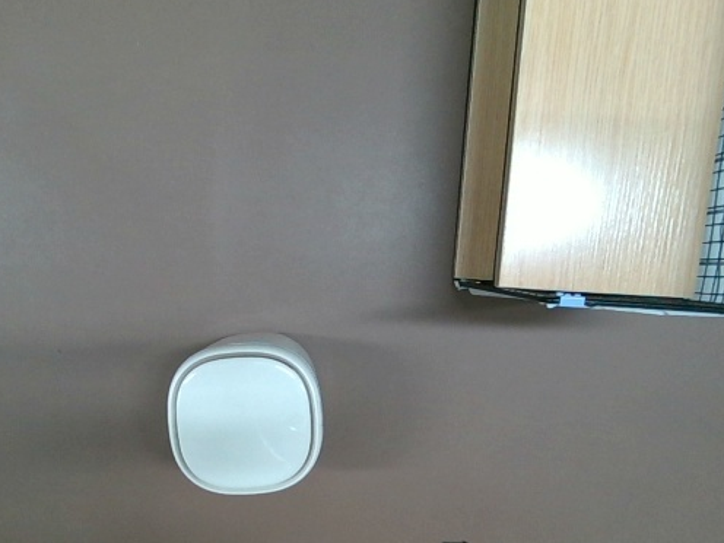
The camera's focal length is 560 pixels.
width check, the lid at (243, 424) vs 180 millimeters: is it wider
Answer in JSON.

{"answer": false}

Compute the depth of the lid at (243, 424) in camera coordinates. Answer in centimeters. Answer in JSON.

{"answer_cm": 48.4}

